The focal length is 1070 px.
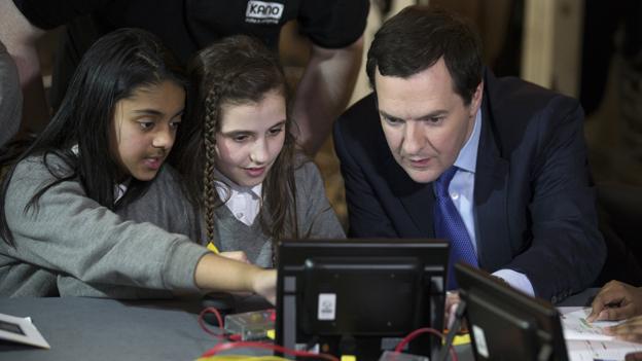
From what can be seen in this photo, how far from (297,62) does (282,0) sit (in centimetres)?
185

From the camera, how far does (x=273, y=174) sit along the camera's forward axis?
264cm

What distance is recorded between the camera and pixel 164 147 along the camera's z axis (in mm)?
2402

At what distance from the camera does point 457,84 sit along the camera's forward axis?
8.14 feet

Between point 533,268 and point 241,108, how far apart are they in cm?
76

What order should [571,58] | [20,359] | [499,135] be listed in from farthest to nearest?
[571,58]
[499,135]
[20,359]

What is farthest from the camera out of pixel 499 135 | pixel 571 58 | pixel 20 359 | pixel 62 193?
pixel 571 58

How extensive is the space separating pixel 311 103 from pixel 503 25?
7.68 ft

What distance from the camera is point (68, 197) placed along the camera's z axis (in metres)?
2.24

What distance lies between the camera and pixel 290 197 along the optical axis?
265cm

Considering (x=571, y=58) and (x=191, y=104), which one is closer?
(x=191, y=104)

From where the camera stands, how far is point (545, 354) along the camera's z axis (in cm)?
154

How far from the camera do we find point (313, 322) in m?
1.84

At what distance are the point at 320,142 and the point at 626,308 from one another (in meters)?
1.37

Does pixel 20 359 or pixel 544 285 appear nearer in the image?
pixel 20 359

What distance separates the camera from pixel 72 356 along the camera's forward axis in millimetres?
1904

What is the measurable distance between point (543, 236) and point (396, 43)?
1.84 ft

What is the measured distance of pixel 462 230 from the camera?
2654 mm

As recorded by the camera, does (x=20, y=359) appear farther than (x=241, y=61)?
No

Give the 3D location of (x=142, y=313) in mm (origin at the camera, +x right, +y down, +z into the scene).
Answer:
(-357, 265, 2148)

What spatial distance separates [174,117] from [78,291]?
1.47 ft

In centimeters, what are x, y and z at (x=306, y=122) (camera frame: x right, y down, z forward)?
(-4, -17, 324)

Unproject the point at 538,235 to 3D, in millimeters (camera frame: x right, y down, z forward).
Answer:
(510, 128, 2520)
